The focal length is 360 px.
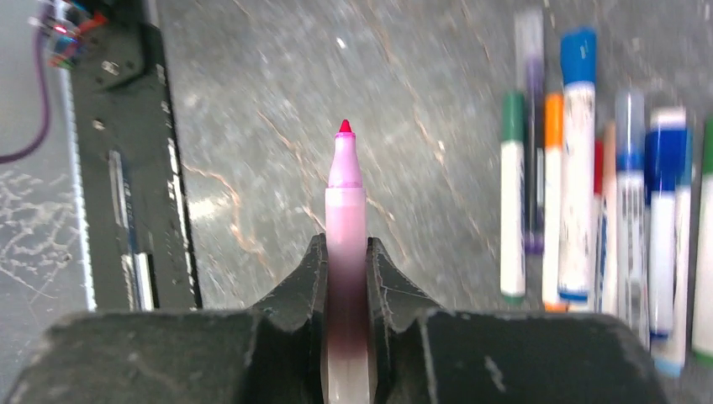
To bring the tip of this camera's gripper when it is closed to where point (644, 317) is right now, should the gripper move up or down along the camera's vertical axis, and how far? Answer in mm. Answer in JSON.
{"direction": "down", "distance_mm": 40}

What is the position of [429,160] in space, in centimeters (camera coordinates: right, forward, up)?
(4.8, 23.6, 2.8)

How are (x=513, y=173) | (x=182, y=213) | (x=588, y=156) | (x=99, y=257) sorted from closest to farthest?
(x=588, y=156), (x=513, y=173), (x=182, y=213), (x=99, y=257)

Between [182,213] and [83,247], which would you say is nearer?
[182,213]

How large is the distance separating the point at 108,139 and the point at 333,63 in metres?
0.230

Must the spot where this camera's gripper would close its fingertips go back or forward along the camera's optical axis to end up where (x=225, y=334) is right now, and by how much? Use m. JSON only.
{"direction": "back", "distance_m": 0.116}

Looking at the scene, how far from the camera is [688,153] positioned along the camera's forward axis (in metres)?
0.178

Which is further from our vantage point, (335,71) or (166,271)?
(166,271)

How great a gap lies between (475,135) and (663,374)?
16.1cm

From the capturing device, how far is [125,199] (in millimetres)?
326

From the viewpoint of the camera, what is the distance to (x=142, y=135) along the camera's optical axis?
32.3 cm

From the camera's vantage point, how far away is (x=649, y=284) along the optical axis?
0.589ft

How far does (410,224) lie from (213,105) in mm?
190

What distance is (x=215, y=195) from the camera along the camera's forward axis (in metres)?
0.294

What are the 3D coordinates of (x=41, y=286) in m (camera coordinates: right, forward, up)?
(-0.313, 0.360, -0.083)

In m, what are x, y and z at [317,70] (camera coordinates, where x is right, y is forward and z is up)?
(-0.027, 0.267, 0.098)

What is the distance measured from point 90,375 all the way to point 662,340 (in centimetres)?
23.6

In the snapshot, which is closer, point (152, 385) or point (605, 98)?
point (152, 385)

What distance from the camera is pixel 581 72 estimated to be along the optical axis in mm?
189

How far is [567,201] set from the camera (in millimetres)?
191

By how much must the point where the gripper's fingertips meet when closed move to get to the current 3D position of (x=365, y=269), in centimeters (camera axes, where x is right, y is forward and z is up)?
(0.5, -2.0, -0.7)

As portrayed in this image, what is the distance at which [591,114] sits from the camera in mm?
188

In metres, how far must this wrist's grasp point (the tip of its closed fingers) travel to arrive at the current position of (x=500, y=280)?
0.116

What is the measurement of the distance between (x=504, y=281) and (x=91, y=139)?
14.89 inches

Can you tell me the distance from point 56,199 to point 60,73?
0.419 ft

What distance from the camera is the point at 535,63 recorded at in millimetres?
210

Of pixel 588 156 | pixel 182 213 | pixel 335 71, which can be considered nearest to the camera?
pixel 588 156
